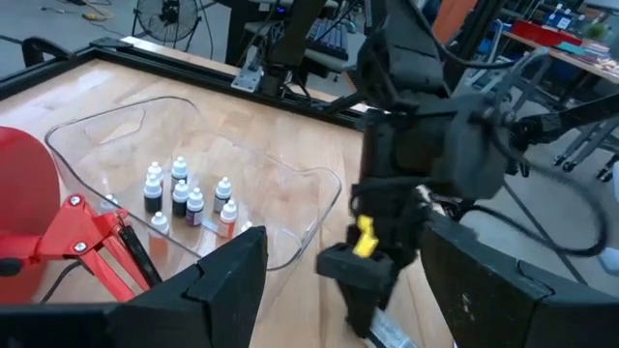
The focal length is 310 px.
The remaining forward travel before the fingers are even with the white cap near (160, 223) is 22 cm.
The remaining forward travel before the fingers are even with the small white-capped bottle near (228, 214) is 23 cm.
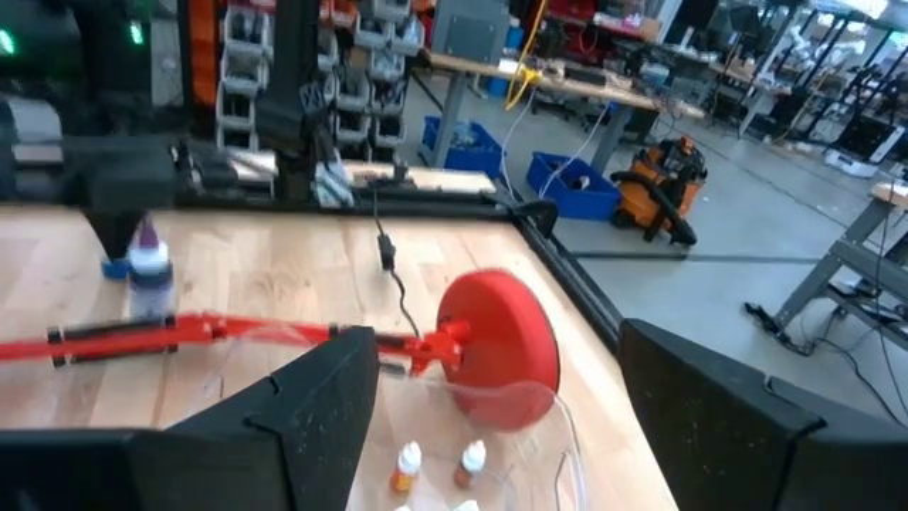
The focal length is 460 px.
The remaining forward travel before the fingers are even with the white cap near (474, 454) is 20 cm.
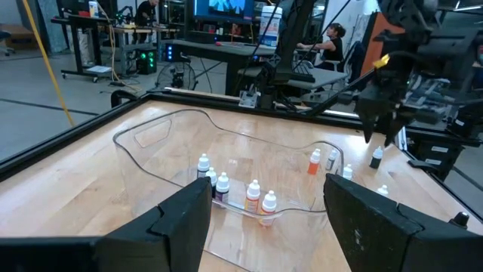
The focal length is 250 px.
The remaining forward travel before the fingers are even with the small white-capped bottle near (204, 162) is 25 cm.
